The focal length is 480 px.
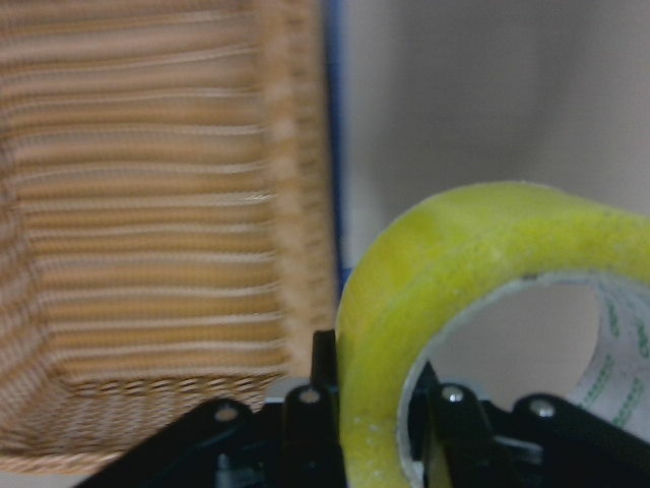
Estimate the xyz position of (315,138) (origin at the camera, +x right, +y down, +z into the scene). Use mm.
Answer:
(-10, -57, 261)

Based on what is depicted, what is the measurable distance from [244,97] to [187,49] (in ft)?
0.15

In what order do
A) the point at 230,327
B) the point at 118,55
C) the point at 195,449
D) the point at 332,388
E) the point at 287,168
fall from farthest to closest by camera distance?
the point at 230,327, the point at 118,55, the point at 287,168, the point at 332,388, the point at 195,449

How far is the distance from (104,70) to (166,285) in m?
0.14

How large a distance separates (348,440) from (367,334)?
0.089 ft

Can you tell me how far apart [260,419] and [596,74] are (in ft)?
1.00

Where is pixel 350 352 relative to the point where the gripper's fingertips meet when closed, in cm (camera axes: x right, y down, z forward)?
(-0.7, -1.1, -4.1)

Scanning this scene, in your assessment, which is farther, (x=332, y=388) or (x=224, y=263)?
(x=224, y=263)

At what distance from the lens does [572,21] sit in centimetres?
29.4

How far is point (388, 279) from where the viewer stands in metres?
0.12

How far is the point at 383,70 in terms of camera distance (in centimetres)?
30.1

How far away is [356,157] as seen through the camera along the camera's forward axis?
0.32m

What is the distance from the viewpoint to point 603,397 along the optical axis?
168 millimetres

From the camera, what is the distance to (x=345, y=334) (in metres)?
0.13

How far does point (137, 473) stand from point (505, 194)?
10.6cm

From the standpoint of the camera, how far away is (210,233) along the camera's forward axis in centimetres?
31.5

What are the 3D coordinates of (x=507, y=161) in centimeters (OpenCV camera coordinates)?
(11.6, -5.4, 31.8)

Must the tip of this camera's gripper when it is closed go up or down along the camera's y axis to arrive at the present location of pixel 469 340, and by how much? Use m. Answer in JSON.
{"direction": "down", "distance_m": 0.034}

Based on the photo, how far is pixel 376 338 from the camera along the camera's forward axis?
11.0 cm

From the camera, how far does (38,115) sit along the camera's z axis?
0.30 meters

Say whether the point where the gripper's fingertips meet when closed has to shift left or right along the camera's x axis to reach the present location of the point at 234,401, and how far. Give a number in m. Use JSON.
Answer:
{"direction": "left", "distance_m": 0.035}

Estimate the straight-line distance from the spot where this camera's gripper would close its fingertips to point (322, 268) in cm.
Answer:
12.5

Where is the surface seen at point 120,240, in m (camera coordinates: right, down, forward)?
(-0.145, -0.001, 0.323)

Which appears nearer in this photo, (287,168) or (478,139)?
(287,168)

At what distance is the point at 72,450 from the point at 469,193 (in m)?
0.32

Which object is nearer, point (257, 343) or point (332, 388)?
point (332, 388)

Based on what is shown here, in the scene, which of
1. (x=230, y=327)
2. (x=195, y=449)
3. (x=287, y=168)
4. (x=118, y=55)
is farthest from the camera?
(x=230, y=327)
